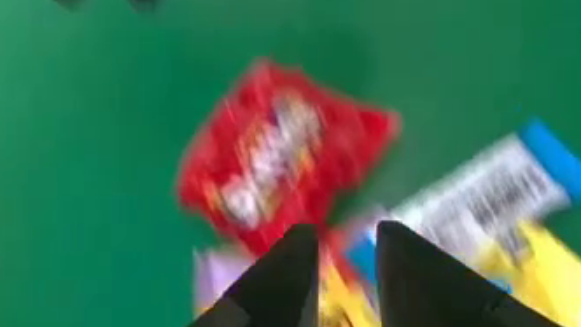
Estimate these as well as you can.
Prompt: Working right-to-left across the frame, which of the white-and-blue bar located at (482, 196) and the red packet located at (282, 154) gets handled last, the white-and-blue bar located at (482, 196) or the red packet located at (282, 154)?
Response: the red packet

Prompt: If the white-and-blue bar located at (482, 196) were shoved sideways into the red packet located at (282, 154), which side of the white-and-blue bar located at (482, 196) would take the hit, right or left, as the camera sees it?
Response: left

